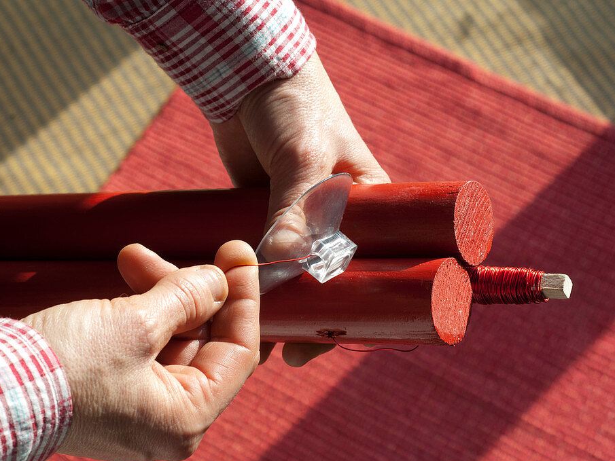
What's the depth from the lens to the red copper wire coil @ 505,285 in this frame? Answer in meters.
0.409 meters
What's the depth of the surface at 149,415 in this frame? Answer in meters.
0.365 meters
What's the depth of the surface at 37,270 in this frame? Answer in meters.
0.452 meters
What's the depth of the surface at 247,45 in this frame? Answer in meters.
0.447 meters
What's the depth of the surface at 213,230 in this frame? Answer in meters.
0.436 meters
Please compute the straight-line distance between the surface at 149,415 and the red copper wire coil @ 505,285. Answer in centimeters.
16.7 centimeters
